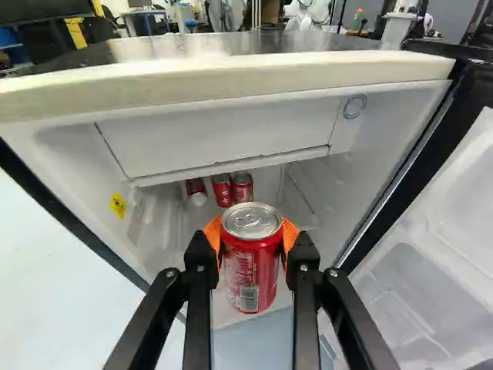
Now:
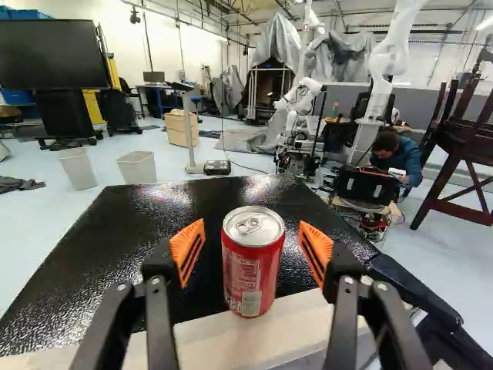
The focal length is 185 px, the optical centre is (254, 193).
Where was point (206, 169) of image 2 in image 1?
hidden
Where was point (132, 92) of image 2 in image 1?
[118, 22]
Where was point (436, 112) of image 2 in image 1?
[476, 14]
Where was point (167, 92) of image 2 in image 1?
[157, 18]
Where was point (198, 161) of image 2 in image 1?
hidden
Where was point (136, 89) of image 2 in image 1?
[122, 19]
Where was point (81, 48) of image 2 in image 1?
out of view
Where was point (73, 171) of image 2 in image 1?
hidden
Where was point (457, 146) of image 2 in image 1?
out of view
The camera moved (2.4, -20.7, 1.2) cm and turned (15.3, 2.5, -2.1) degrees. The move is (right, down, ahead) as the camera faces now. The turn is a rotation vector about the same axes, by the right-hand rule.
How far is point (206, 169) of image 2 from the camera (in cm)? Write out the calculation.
Match in image 1: hidden, so can't triangulate
Estimated depth ≈ 240.6 cm
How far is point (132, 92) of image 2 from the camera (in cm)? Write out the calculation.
Match in image 1: (118, 22)
Lens distortion: too large to triangulate
Estimated depth ≈ 588.2 cm
